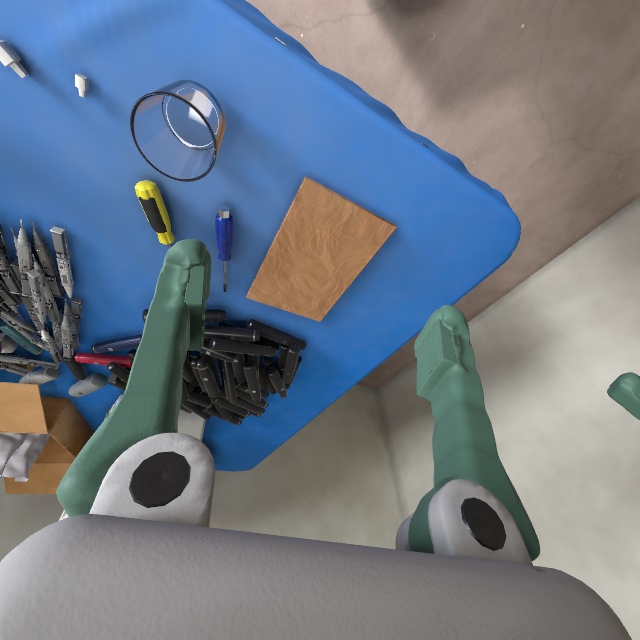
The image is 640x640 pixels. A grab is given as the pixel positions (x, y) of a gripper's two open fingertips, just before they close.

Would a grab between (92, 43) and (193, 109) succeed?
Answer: No

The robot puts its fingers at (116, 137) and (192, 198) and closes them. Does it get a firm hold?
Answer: No

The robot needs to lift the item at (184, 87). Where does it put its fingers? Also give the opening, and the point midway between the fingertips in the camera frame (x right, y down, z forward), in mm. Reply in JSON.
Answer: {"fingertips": [[159, 78], [225, 148]], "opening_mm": 90, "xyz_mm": [-151, -247, 348]}

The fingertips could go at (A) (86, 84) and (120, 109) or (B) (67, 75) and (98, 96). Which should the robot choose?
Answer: B

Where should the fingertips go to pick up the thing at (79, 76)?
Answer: [[64, 73], [100, 99]]

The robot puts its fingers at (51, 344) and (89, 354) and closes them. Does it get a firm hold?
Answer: No

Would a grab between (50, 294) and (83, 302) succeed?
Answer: No

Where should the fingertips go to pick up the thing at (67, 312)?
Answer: [[56, 321], [91, 330]]

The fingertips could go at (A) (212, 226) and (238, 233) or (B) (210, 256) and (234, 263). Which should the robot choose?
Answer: A

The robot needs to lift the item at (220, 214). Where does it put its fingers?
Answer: [[210, 229], [240, 234]]

